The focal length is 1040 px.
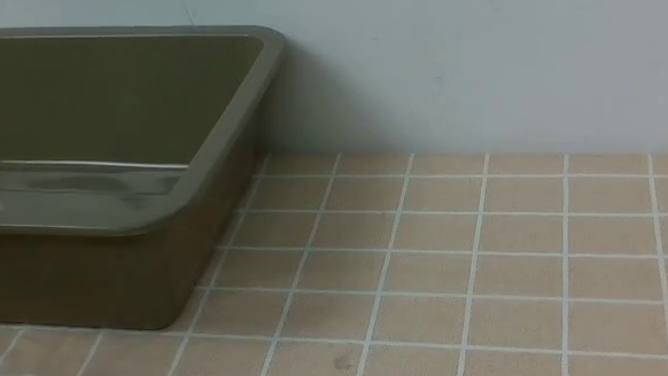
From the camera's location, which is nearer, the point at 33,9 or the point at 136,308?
the point at 136,308

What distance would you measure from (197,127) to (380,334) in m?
0.221

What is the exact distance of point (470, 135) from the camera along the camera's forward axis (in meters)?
0.678

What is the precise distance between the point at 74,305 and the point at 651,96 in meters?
0.361

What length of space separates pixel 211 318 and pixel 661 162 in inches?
11.45

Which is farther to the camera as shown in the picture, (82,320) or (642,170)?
(642,170)

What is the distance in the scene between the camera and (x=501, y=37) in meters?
0.635

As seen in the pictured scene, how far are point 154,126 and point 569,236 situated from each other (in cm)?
28.0

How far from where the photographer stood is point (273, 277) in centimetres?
58.5

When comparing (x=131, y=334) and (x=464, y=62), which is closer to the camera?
(x=131, y=334)

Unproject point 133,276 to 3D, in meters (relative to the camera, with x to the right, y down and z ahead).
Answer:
(-0.101, 0.045, 0.521)

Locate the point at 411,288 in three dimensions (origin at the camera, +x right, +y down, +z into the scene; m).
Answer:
(0.042, 0.054, 0.563)

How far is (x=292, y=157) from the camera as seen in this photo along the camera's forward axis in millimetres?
700

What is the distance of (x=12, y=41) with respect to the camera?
683 mm

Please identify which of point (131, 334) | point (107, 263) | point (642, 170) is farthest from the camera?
point (642, 170)

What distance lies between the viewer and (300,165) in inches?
27.16

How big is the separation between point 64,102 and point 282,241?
0.634ft

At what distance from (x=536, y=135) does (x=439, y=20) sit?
10.0 centimetres

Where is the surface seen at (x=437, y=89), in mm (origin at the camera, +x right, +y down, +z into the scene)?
(66, -62, 665)

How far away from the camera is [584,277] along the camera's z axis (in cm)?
55.5

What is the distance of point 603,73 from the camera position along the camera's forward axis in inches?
25.06

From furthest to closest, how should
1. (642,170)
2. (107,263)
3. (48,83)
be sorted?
1. (48,83)
2. (642,170)
3. (107,263)

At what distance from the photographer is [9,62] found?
0.690 metres
